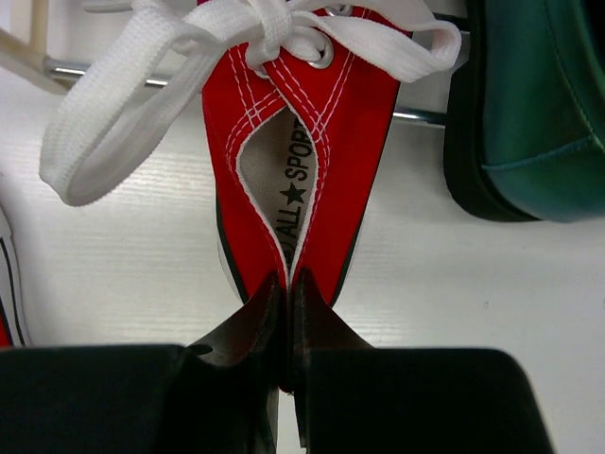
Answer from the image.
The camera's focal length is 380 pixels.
How far back from the lens is point x=150, y=266, in inches?

9.3

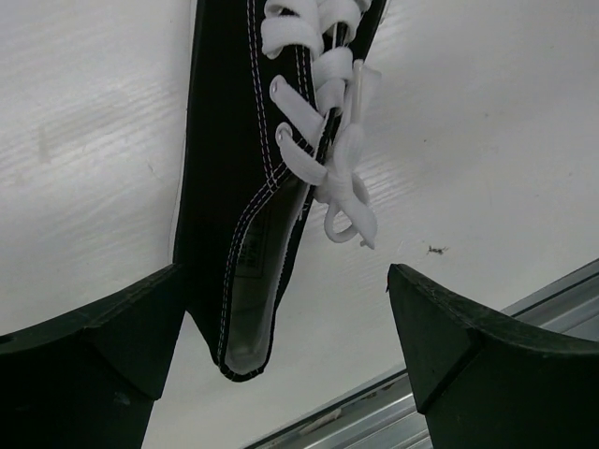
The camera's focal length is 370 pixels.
How far back from the lens is point x=438, y=71, in inches?

8.6

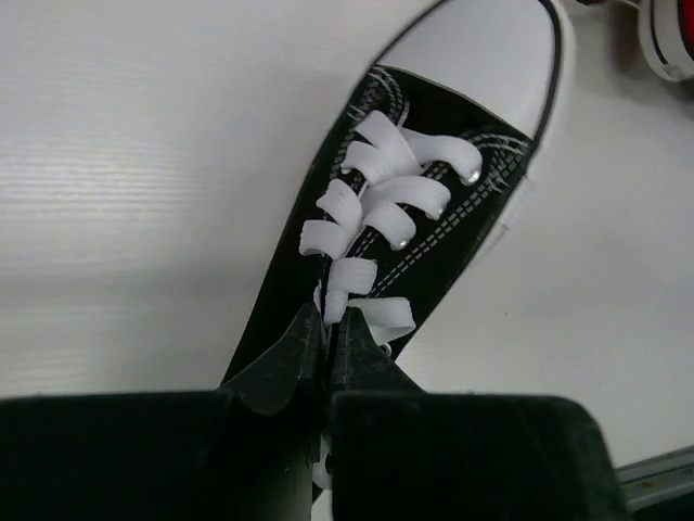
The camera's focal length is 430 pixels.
How far back from the lens is point x=241, y=281, in inches?

9.1

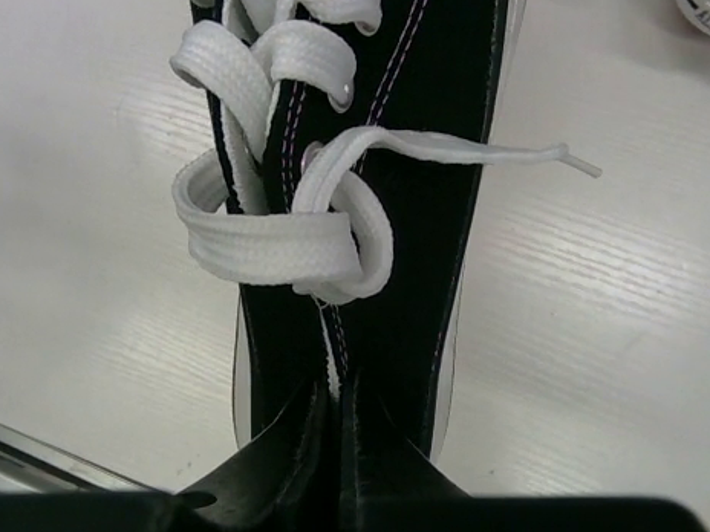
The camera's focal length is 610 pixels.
How far back from the lens is point x=401, y=376, in inches?

5.7

